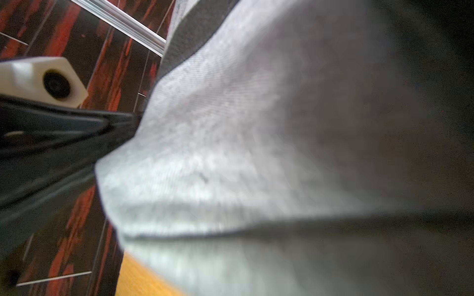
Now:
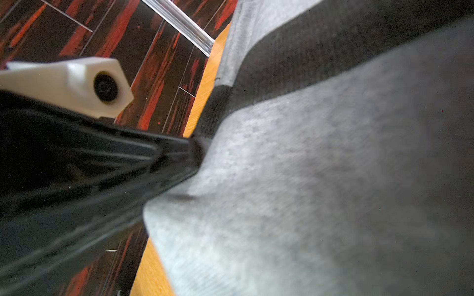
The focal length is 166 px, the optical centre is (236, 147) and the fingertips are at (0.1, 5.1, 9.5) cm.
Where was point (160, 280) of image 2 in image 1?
[139, 284]
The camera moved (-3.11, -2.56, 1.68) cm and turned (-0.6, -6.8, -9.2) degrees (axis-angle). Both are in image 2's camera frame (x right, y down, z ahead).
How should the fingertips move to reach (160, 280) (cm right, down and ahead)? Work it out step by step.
Match in image 1: (139, 284)
Lens distortion: small
With the camera's turn undone = (139, 284) rotated by (0.6, 6.8, 9.2) degrees = (146, 258)
Parallax in y = 258 - 280 = -22 px
Pixels from centre = 258 - 147 = 111 px
Depth = (focal length * move down - pixels from centre * move ahead) / parallax = (166 * (-2.56) - 111 * 1.68) / (-22) = (-424.96 - 186.48) / (-22) = -611.44 / (-22) = 27.8 cm
Right of the camera ~ -12.8 cm
Down from the camera ~ 20.9 cm
From the fingertips = (right, down, depth) - fingertips = (-12.8, 20.9, 27.8) - (0.1, 5.1, 9.5) = (-12.9, 15.8, 18.3) cm
Between the fingers? no
